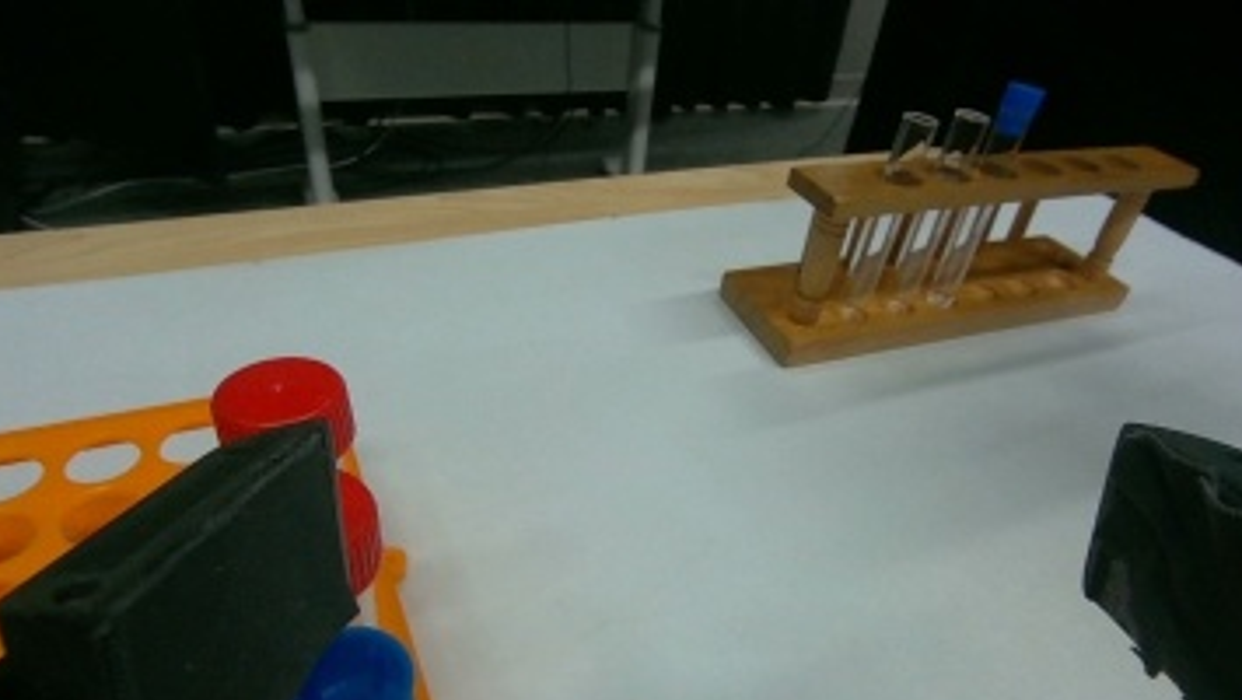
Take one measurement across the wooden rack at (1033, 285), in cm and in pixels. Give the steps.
True span: about 23.8 cm
Edge pixels: (726, 279), (1143, 205)
Span in pixels = sqrt((1143 - 726)^2 + (279 - 205)^2) = 424 px
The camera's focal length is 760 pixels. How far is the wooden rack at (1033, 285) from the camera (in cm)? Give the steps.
Distance from the camera = focal length * true span / span in pixels = 760 * 23.8 / 424 = 42.7 cm
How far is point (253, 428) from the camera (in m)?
0.116
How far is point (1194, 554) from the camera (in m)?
0.071
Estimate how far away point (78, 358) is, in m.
0.308
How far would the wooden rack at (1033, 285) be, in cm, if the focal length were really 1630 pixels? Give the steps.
Distance from the camera = focal length * true span / span in pixels = 1630 * 23.8 / 424 = 91.5 cm
